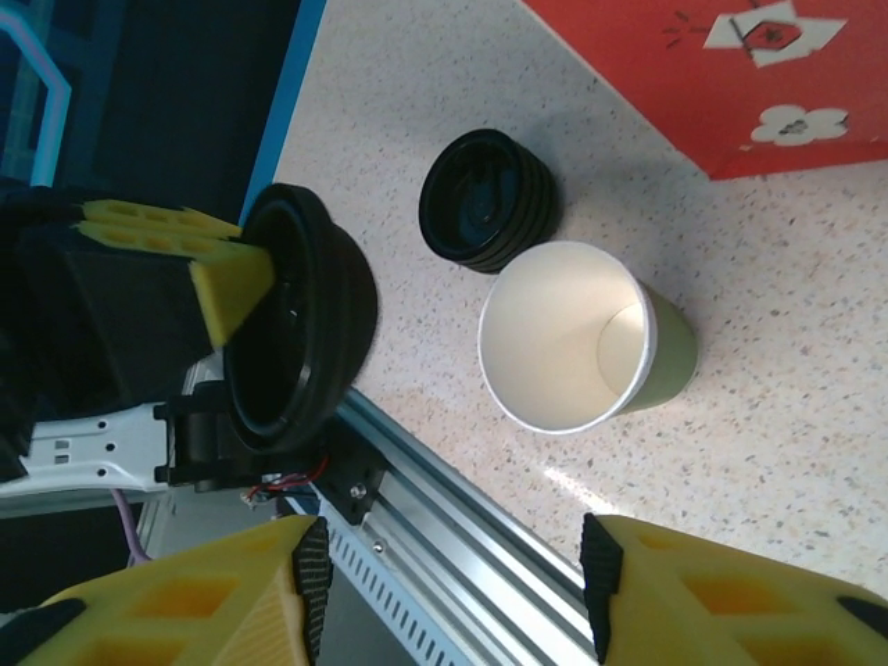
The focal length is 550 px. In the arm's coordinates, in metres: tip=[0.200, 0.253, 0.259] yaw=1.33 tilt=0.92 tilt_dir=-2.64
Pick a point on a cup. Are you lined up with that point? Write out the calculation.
Cup: pixel (580, 346)
Where the gripper would land if lowered vertically: (776, 464)
Gap right in the picture ≈ -0.095 m
Gap up in the picture ≈ 0.069 m
Picture right, in the arm's axes = (cos(yaw), sin(yaw)) = (cos(1.33), sin(1.33)) = (0.238, 0.971)
Picture up, in the arm's axes = (-sin(yaw), cos(yaw)) = (-0.971, 0.238)
Move = gap right × picture right + gap up × picture up = -0.095 × (0.238, 0.971) + 0.069 × (-0.971, 0.238) = (-0.090, -0.076) m
Goal = tip + move = (0.200, 0.253) + (-0.090, -0.076) = (0.110, 0.177) m
Length of the move = √((-0.090)² + (-0.076)²) = 0.118 m
Lined up (within 0.02 m)? 0.118 ≥ 0.02, so no
